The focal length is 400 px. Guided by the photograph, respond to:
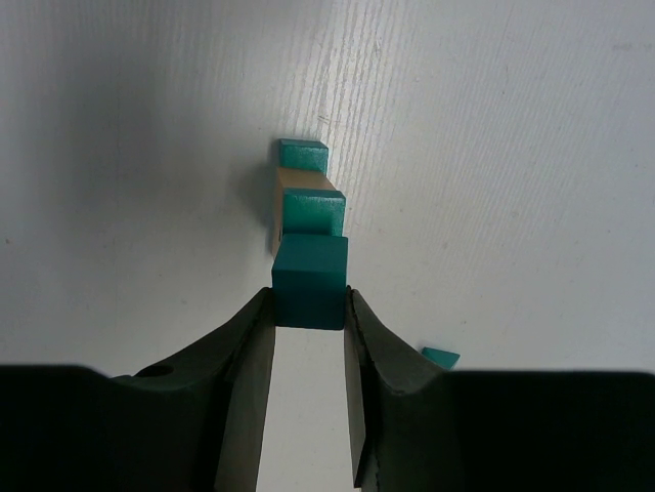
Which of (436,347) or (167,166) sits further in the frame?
(436,347)

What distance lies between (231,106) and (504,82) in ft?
0.538

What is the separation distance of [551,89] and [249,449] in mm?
268

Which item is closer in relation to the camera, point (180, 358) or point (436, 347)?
point (180, 358)

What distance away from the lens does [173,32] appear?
7.92 inches

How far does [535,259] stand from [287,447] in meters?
0.246

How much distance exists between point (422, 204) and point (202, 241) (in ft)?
0.468

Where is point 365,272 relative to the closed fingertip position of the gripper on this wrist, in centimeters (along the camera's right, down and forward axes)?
(3.2, -0.3, 12.7)

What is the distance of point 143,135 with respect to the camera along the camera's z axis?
21.7 centimetres

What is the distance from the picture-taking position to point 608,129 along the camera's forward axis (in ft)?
0.883

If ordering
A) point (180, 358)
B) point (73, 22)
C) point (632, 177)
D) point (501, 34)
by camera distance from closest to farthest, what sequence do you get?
1. point (180, 358)
2. point (73, 22)
3. point (501, 34)
4. point (632, 177)

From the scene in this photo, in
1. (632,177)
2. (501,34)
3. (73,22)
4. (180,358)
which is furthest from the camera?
(632,177)

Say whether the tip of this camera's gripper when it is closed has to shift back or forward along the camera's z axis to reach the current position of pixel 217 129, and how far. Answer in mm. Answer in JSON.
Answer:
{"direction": "forward", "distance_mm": 74}

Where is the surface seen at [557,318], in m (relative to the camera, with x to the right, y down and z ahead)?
(0.189, 0.054, 0.328)

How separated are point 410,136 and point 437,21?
6.4cm

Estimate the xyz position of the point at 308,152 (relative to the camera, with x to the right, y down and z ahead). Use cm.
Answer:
(-1.0, -5.3, 21.4)

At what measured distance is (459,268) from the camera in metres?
0.290

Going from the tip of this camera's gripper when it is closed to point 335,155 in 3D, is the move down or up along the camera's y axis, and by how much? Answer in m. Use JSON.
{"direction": "up", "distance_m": 0.075}

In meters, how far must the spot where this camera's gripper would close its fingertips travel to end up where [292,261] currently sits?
0.017

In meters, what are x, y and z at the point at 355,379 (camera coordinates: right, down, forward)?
(0.007, 0.030, 0.094)

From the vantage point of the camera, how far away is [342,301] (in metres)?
0.142

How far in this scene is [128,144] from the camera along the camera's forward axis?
0.713 feet

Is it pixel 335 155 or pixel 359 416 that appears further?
pixel 335 155

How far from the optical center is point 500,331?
0.322 metres

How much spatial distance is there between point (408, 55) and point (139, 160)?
16.3cm

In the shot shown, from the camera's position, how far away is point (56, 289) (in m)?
0.240

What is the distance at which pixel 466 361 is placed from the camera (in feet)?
1.074
